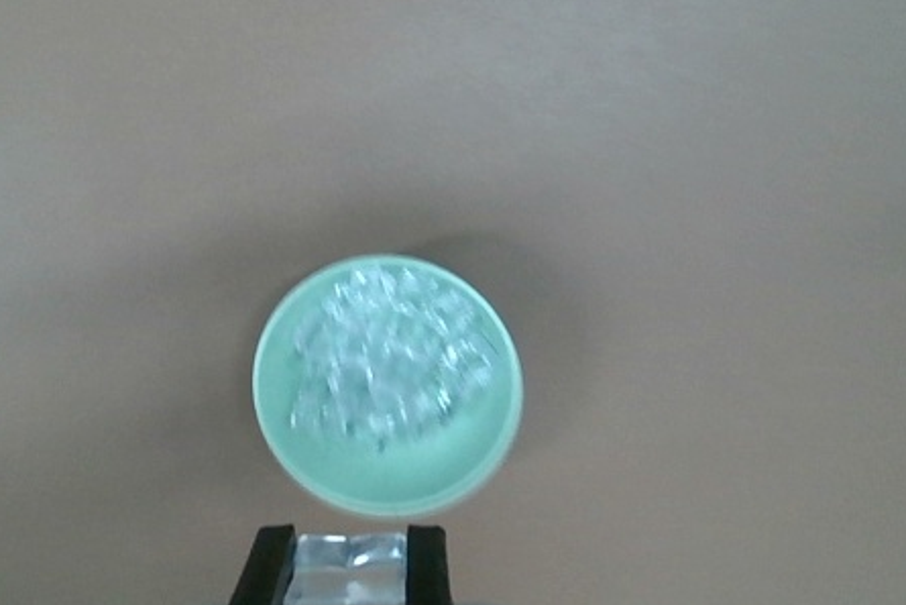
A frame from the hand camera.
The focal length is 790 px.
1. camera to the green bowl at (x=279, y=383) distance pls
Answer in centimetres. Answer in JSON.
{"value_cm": 41.8}
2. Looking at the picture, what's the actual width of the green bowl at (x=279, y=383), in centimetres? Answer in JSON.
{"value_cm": 13.7}
